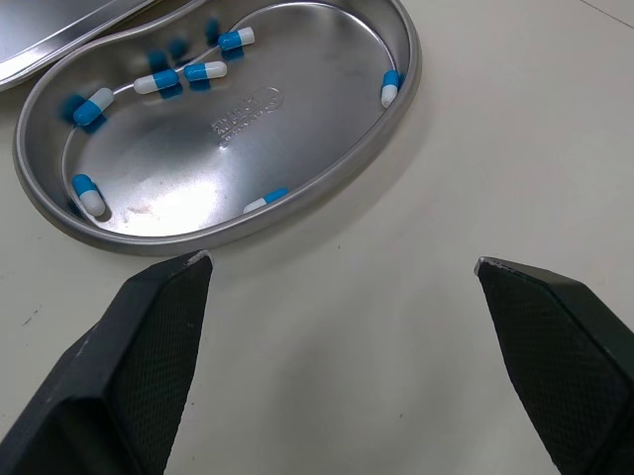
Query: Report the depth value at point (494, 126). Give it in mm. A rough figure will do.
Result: About 181 mm from the camera.
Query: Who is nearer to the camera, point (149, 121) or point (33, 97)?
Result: That would be point (33, 97).
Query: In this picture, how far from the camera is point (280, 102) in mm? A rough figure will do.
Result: 185 mm, roughly.
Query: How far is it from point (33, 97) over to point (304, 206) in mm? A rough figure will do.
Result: It comes to 116 mm.
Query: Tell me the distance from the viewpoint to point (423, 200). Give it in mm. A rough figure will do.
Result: Estimated at 166 mm.
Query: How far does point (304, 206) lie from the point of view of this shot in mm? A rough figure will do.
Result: Its depth is about 149 mm.
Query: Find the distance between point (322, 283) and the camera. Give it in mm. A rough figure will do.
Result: 151 mm.
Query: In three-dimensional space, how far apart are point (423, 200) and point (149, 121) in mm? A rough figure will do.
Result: Just about 130 mm.
